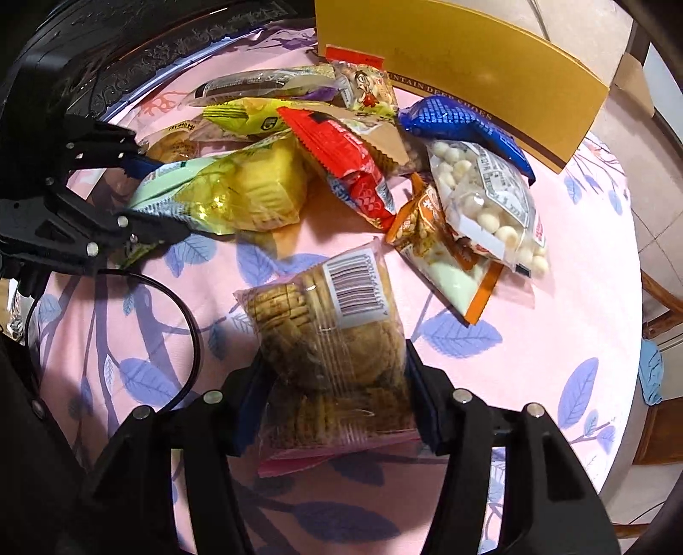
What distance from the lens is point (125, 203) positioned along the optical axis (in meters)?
0.177

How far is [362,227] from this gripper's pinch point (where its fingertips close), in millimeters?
73

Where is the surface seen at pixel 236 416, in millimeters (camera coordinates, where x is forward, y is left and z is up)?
(65, 30, -40)

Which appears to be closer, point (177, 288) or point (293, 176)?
point (293, 176)

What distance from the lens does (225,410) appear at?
0.067m

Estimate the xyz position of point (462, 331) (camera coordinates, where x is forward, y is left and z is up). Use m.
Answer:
(0.127, -0.065, -0.028)

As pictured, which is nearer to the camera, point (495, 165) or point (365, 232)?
point (495, 165)

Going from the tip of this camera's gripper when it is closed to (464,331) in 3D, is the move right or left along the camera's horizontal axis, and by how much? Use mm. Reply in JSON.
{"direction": "right", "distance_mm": 66}

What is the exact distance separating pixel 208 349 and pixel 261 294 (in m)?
0.058

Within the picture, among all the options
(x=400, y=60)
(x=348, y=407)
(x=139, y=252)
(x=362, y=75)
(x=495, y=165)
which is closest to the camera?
(x=348, y=407)

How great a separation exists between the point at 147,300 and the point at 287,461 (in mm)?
131

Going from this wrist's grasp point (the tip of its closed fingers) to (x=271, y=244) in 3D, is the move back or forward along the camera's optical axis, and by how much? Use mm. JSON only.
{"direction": "forward", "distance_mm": 21}

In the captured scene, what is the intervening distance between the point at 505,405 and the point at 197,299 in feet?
0.602

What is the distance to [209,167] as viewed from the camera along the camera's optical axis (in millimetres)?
124

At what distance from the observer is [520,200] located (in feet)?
0.343

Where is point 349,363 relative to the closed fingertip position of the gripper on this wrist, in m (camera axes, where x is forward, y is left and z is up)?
(-0.042, -0.003, 0.008)

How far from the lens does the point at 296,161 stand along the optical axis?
0.389 ft

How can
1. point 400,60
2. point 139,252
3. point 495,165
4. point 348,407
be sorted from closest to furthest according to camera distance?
point 348,407 → point 495,165 → point 139,252 → point 400,60

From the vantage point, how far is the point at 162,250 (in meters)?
0.153

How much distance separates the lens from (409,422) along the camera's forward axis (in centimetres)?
8.1

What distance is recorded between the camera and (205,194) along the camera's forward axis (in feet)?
0.417

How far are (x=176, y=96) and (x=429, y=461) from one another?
0.490 meters

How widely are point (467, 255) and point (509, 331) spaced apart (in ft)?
0.169

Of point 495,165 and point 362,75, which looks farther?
point 362,75

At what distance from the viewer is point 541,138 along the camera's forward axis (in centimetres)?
16.9

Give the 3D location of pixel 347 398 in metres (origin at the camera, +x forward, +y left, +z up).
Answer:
(0.086, -0.003, -0.042)

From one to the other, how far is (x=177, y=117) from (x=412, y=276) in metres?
0.316
